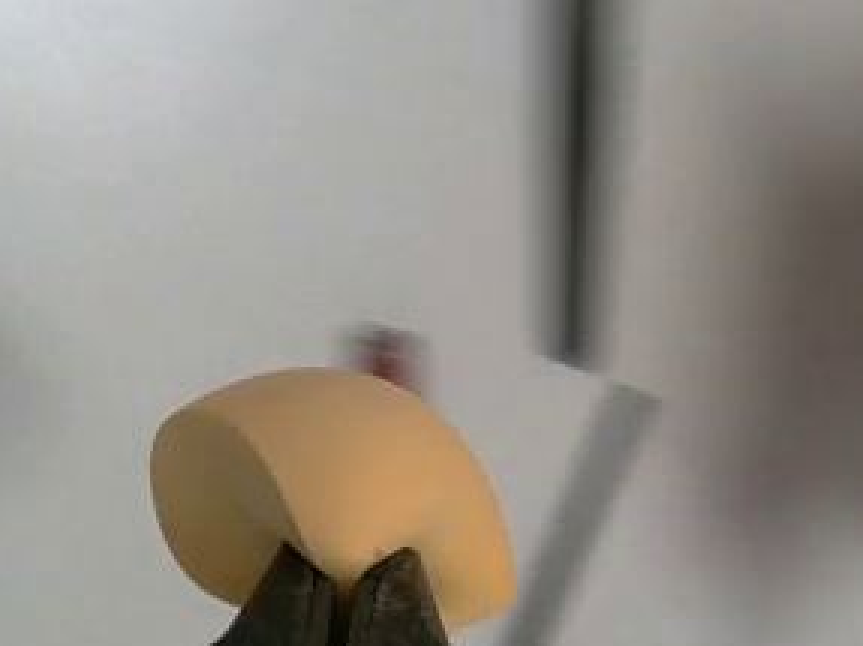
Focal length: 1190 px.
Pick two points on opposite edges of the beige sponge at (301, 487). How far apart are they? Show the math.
Real size ≈ 4.6 cm
Opposite edges: (150, 471), (497, 509)
Apparent size = √((497 − 150)² + (509 − 471)²) = 349 px
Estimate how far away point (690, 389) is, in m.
0.390
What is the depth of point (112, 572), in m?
0.295
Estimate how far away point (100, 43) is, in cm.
24.2
